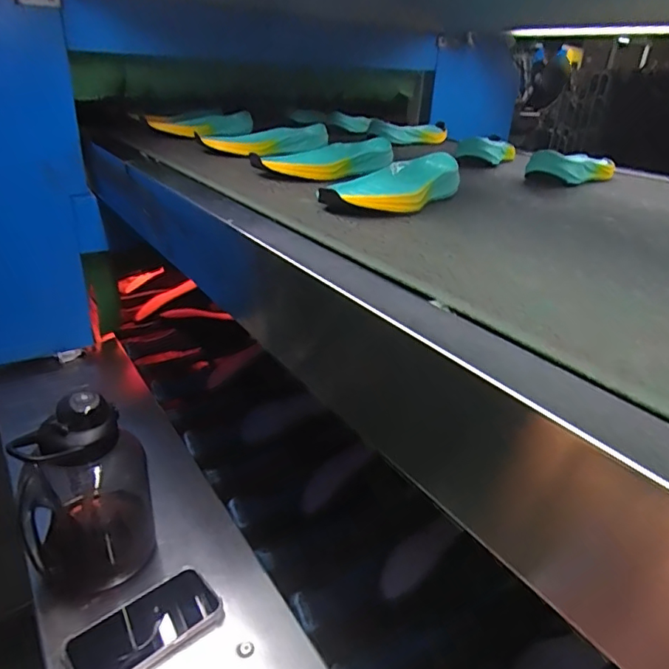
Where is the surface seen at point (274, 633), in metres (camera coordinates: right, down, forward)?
(-0.065, 0.324, 0.571)

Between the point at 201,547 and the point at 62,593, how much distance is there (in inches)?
6.22

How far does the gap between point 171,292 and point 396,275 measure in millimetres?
1129

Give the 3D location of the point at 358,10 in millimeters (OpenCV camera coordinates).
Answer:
(48, -646, 1052)

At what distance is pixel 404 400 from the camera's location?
0.716 m

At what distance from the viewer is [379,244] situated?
18.14 inches

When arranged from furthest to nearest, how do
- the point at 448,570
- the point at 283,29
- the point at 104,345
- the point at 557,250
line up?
the point at 104,345 > the point at 283,29 > the point at 448,570 > the point at 557,250

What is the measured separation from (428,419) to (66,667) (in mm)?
488

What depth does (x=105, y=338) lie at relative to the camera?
1.153 metres

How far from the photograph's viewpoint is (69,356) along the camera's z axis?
1.057 m

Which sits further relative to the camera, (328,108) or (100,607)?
(328,108)

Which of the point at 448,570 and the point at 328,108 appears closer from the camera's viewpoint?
the point at 448,570

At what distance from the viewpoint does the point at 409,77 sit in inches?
52.03

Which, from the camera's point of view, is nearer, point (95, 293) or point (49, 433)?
point (49, 433)

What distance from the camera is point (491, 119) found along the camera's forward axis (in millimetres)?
1432

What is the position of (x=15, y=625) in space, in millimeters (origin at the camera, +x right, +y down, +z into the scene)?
(-754, 688, 1248)

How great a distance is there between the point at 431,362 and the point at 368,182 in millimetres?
250

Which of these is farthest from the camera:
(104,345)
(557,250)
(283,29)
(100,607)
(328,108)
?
(328,108)

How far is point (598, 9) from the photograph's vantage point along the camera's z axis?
160.1 centimetres

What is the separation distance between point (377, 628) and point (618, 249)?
509 mm

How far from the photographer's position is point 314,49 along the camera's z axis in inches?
42.01

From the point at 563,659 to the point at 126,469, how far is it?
1.683ft

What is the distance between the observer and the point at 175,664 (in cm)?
54.2
